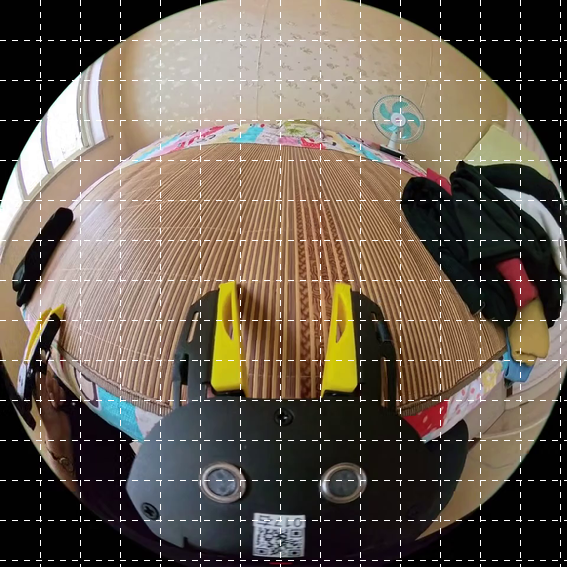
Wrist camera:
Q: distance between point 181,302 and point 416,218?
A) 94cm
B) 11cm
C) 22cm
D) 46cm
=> D
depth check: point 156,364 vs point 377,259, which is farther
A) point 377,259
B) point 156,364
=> A
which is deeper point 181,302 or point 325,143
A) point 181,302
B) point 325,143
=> B
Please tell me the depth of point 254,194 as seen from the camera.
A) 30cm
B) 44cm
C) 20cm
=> A
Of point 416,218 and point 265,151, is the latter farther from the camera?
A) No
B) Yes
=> B
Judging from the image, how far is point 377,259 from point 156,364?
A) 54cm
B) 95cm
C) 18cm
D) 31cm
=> D
